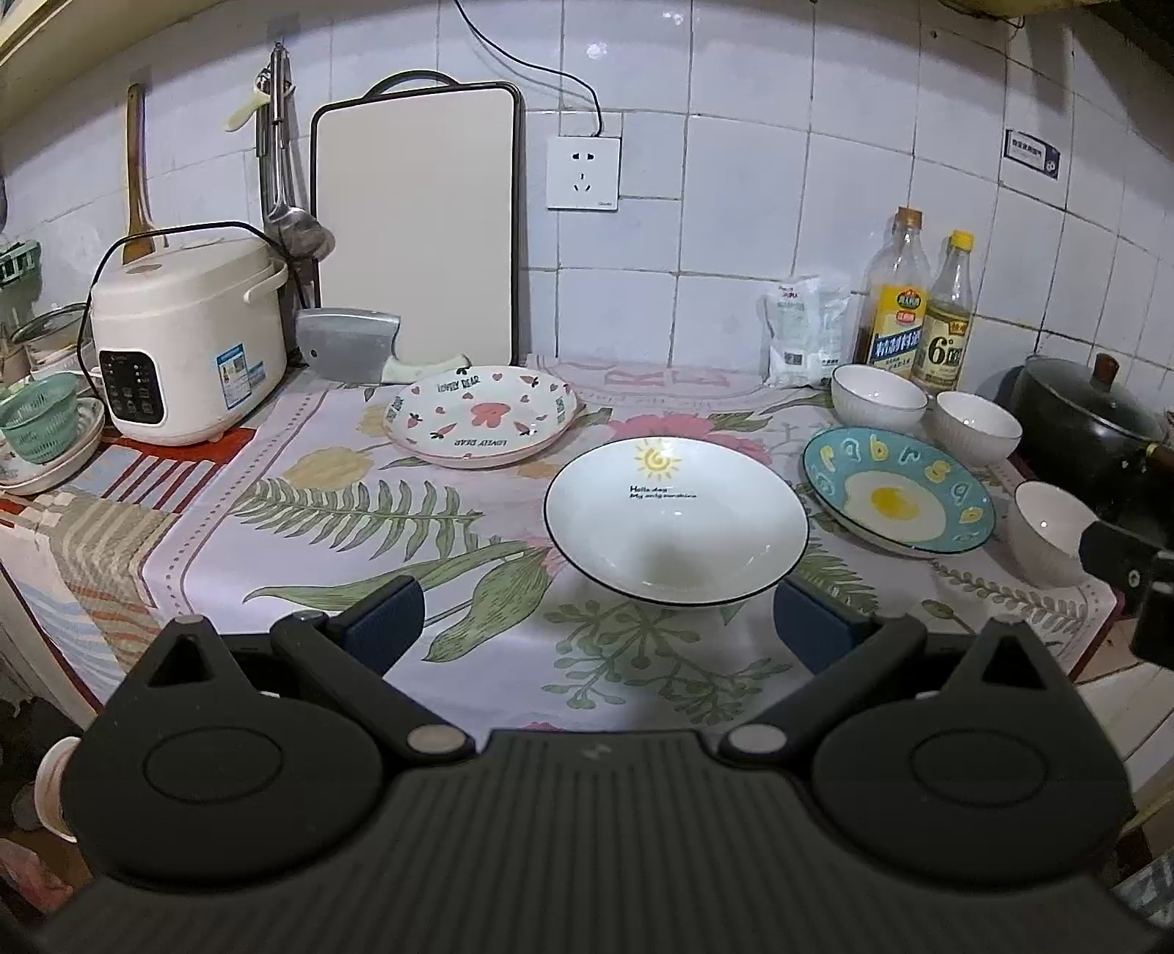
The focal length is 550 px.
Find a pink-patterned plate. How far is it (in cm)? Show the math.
Location: (491, 415)
Edge pixels: (384, 417), (573, 417)
Span in pixels = 573 − 384 = 189 px
Physical span ≈ 19.7 cm
Depth = focal length × physical span ÷ span in pixels = 550 × 19.7 ÷ 189 = 57.3 cm
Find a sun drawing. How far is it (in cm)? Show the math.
Location: (654, 459)
Edge pixels: (639, 444), (673, 476)
Span in pixels = √((673 − 639)² + (476 − 444)²) = 47 px
Physical span ≈ 4.3 cm
Depth = focal length × physical span ÷ span in pixels = 550 × 4.3 ÷ 47 = 50.3 cm
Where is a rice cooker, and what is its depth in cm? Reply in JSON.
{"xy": [189, 343], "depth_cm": 46.1}
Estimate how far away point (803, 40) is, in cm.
48.5
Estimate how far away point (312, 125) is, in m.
0.545
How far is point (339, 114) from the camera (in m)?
0.542
